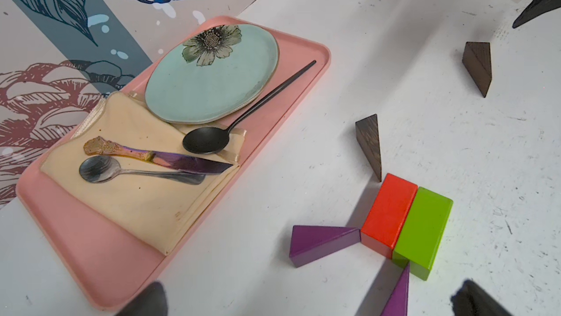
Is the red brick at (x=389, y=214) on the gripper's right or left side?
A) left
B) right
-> B) right
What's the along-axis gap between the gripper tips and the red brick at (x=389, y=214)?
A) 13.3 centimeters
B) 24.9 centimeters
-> A) 13.3 centimeters
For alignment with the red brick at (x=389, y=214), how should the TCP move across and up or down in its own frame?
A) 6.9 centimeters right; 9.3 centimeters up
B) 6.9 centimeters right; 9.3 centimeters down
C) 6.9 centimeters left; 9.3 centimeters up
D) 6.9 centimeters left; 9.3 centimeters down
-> B) 6.9 centimeters right; 9.3 centimeters down
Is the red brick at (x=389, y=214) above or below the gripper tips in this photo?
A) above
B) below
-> A) above
